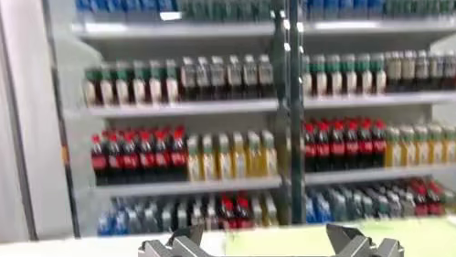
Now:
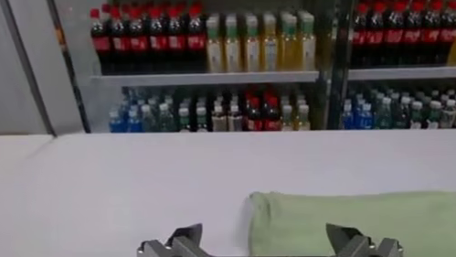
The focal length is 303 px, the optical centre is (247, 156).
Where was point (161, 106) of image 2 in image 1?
[146, 212]
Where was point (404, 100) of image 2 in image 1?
[356, 197]
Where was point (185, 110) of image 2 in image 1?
[168, 214]
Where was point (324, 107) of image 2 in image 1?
[288, 207]
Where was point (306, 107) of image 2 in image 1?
[274, 207]
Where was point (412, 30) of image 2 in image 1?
[351, 143]
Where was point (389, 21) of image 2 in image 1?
[333, 137]
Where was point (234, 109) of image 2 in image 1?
[211, 212]
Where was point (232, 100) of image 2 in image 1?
[209, 204]
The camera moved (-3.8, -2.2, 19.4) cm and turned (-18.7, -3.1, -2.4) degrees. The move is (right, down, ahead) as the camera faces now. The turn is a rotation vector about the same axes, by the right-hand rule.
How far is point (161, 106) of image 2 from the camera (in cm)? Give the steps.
Match in image 1: (146, 212)
Lens distortion: small
With the camera's turn undone = (146, 212) rotated by (18.7, 3.1, 2.4) degrees = (164, 108)
Shift in x = 164 - 161 = 3 px, too small to triangulate
Depth by eye: about 127.7 cm
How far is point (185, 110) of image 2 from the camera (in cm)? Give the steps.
Match in image 1: (168, 214)
Lens distortion: small
With the camera's turn undone = (168, 214) rotated by (18.7, 3.1, 2.4) degrees = (186, 111)
Shift in x = 186 - 185 = 1 px, too small to triangulate
Depth by eye: about 128.8 cm
